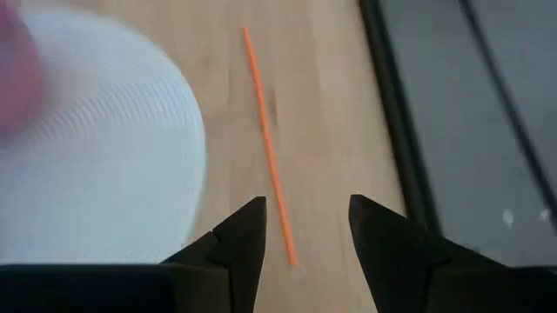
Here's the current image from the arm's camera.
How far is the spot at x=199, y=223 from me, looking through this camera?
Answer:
Around 24.2 cm.
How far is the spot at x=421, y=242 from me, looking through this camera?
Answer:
Around 6.7 cm.
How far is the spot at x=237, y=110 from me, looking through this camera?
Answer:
Around 29.2 cm.
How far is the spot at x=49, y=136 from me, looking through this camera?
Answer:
Around 25.7 cm.
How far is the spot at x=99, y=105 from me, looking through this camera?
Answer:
Around 27.5 cm.
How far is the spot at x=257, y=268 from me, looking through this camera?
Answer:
Around 8.7 cm.
